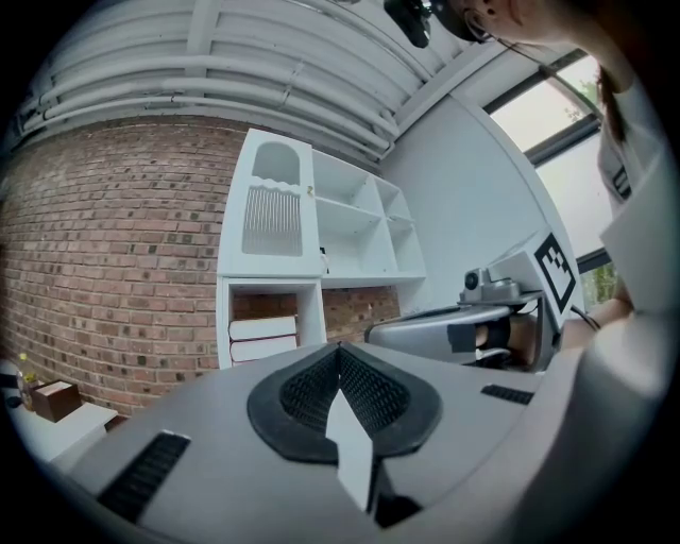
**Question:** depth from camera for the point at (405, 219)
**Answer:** The point at (405, 219) sits about 86.1 centimetres away.

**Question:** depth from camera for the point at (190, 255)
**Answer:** The point at (190, 255) sits about 55.4 centimetres away.

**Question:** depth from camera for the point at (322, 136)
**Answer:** The point at (322, 136) sits about 118.0 centimetres away.

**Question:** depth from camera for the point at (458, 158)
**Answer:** The point at (458, 158) sits about 89.7 centimetres away.

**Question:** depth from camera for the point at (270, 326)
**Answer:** The point at (270, 326) sits about 37.7 centimetres away.

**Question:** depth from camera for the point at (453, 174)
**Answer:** The point at (453, 174) sits about 95.0 centimetres away.

